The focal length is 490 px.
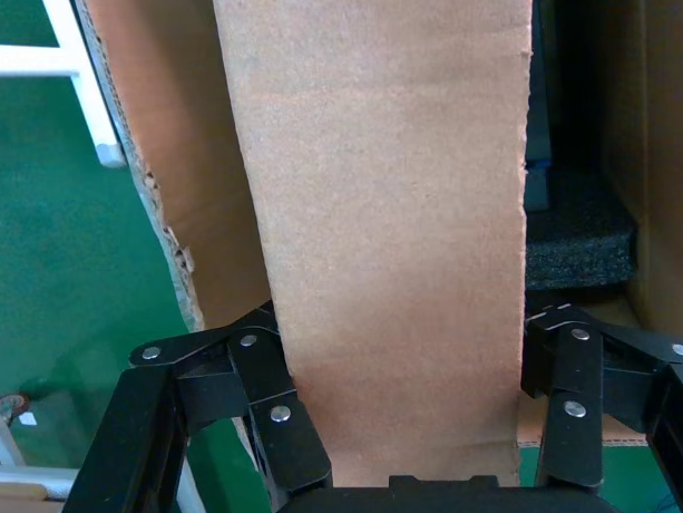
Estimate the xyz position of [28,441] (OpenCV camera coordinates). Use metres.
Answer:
(-1.173, 0.695, 1.899)

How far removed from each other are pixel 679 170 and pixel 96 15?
0.312 m

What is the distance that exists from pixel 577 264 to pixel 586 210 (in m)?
0.066

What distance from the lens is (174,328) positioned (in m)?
1.508

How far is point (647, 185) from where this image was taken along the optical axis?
0.320 metres

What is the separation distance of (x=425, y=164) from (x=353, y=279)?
0.029m

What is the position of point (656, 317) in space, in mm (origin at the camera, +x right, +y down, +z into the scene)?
(228, 44, 332)

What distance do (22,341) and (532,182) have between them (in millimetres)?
1820

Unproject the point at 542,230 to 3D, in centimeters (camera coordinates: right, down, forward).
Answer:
(16.7, -2.2, 39.1)

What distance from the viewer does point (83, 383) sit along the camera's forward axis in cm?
173.9

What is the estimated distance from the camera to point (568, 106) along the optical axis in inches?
19.57

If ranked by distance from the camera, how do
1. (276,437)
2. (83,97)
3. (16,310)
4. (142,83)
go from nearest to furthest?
1. (276,437)
2. (142,83)
3. (83,97)
4. (16,310)

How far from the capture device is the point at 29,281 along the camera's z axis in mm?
1569

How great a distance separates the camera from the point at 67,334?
5.382ft

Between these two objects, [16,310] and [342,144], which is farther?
[16,310]

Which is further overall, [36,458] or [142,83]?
[36,458]

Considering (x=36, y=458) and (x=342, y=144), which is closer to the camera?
(x=342, y=144)

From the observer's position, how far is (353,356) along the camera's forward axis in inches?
4.51

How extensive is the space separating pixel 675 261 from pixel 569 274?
0.098 meters

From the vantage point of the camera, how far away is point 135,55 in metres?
0.269

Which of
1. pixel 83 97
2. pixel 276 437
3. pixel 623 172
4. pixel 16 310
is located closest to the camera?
pixel 276 437

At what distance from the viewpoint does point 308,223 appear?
103 millimetres

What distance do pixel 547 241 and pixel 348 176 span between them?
318 mm
